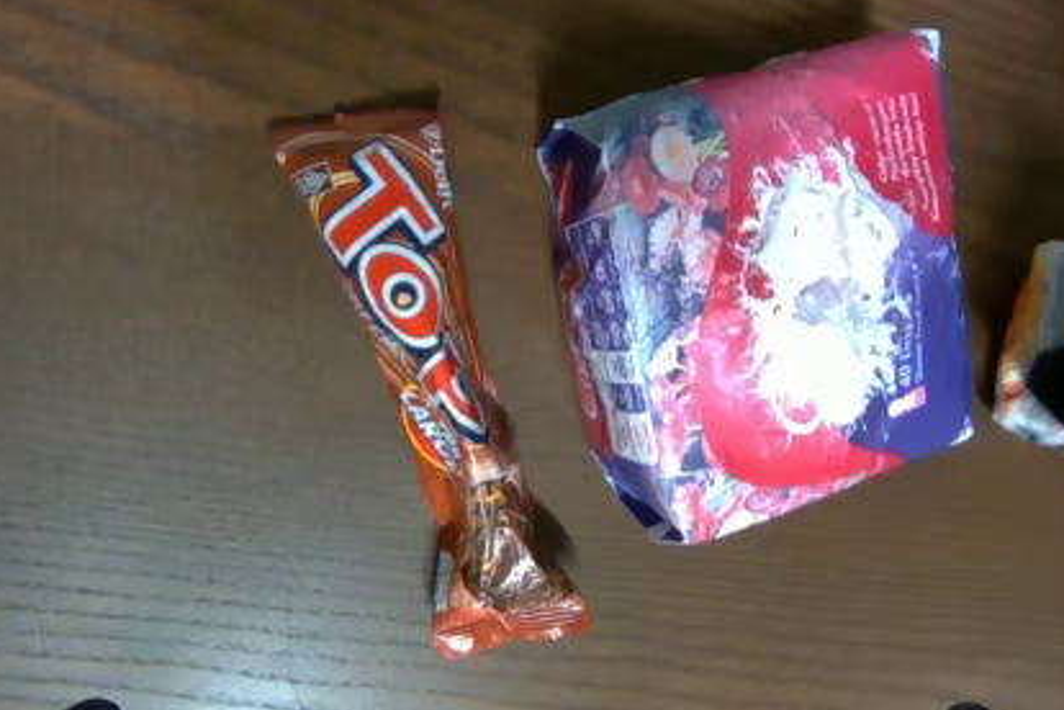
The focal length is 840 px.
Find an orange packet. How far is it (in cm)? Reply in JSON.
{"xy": [361, 160], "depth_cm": 23.4}
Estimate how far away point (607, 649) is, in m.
0.311
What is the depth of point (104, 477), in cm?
24.9
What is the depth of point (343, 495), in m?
0.272
